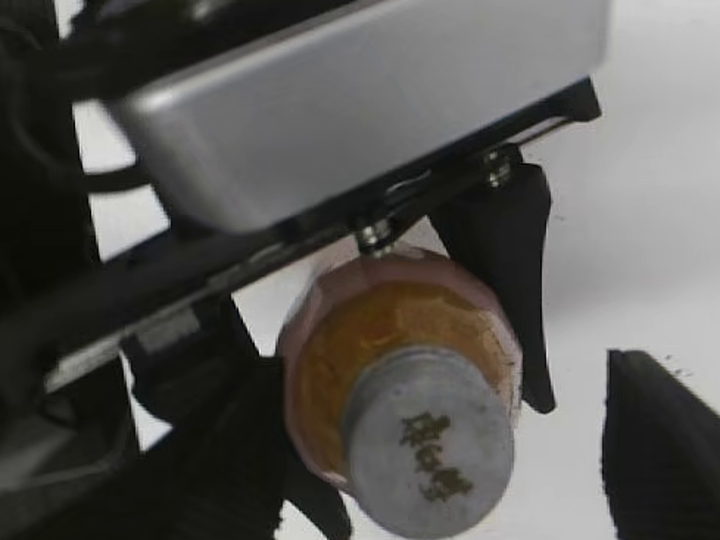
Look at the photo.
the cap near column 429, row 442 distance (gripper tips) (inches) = 0.3
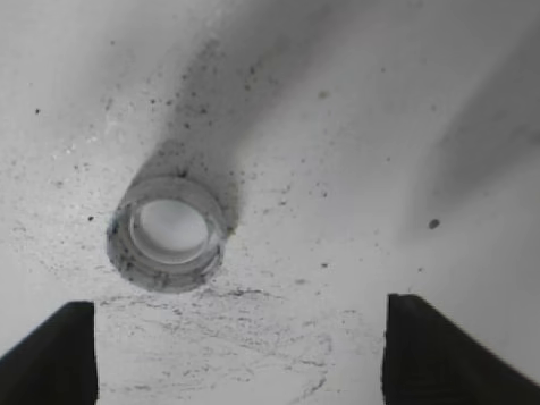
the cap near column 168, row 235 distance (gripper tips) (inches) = 1.6
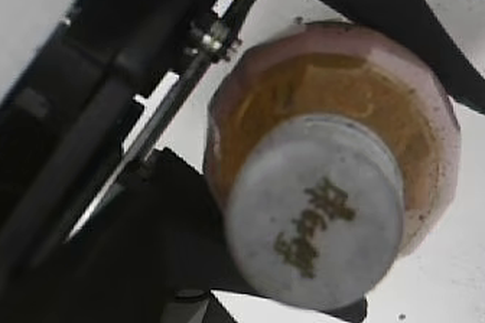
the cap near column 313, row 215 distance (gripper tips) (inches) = 0.6
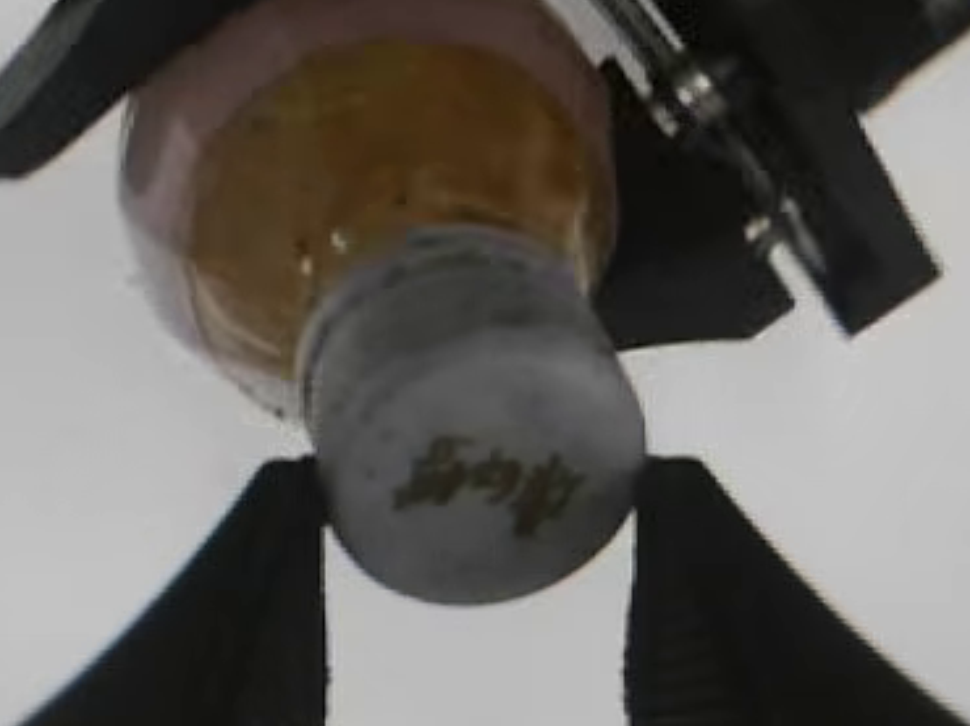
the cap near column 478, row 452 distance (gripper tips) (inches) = 0.7
